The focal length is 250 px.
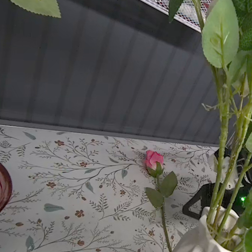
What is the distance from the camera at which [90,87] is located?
0.72m

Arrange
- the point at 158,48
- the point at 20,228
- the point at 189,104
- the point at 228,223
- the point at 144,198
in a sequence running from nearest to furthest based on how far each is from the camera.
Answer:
the point at 228,223, the point at 20,228, the point at 144,198, the point at 158,48, the point at 189,104

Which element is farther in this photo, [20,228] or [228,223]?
[20,228]

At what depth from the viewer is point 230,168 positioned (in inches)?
9.81

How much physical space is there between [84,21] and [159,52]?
0.611 ft

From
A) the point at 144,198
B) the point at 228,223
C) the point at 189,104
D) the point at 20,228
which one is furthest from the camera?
the point at 189,104

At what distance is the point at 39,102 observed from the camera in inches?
28.02

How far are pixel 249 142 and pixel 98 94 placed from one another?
528 millimetres

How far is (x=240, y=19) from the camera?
212mm

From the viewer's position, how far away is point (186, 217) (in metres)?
0.59

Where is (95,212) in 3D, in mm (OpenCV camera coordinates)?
(-56, 161, 543)

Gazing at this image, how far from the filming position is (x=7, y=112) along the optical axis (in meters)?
0.71

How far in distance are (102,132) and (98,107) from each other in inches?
2.54

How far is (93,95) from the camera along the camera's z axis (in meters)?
0.73

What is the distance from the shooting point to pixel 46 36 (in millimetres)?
630

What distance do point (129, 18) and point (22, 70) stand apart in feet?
0.82

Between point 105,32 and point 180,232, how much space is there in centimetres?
45.6

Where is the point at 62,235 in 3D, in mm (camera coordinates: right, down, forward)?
(-102, 178, 485)

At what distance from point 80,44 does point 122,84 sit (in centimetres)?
13.6

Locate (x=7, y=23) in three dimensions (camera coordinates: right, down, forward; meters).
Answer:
(-0.203, -0.174, 0.605)

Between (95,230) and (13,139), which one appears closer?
(95,230)

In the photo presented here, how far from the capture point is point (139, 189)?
62.5 centimetres

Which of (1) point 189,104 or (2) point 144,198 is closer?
(2) point 144,198
